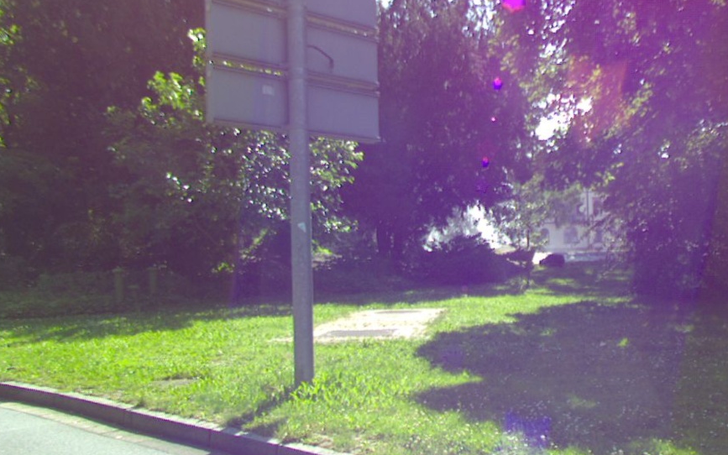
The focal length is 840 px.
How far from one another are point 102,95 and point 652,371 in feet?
62.0

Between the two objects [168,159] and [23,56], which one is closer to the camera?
[168,159]

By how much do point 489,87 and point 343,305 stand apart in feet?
37.8

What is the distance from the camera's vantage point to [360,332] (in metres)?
12.1

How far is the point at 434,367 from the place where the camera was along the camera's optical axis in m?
8.96

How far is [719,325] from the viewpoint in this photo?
451 inches

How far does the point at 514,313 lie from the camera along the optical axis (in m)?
14.6

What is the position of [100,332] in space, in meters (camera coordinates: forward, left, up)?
(14.34, 4.26, -1.67)

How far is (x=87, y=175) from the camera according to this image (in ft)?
79.2

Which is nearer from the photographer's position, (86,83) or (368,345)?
(368,345)

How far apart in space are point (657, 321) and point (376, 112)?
5.85 metres

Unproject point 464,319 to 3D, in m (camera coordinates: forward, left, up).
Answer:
(13.87, -1.70, -1.49)

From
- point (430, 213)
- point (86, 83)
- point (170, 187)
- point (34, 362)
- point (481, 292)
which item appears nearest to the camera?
point (34, 362)

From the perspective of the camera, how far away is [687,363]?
26.5 ft

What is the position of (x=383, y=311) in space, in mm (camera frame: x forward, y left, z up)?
(17178, -438, -1665)

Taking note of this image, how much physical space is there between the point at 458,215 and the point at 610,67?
991 centimetres

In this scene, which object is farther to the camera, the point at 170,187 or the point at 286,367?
the point at 170,187

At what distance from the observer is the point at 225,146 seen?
20744 millimetres

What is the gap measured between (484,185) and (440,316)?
43.9 feet

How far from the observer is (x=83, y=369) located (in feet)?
33.5

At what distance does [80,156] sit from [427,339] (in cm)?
1496

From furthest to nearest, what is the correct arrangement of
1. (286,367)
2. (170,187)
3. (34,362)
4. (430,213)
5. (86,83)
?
(430,213) > (86,83) > (170,187) > (34,362) > (286,367)

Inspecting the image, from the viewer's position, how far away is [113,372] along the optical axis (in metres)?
10.0
